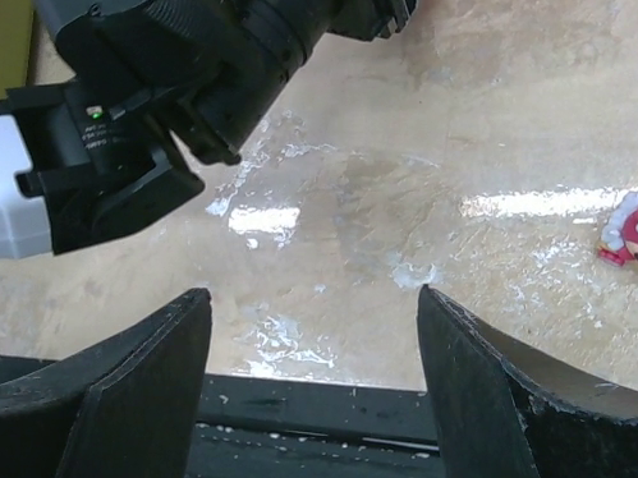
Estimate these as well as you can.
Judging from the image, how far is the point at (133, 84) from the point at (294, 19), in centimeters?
9.0 centimeters
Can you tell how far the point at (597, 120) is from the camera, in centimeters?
32.0 centimeters
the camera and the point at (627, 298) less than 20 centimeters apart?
No
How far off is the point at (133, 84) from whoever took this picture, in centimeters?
21.3 centimeters
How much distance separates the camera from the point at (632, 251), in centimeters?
27.0 centimeters
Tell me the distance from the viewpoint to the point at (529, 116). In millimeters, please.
337 millimeters
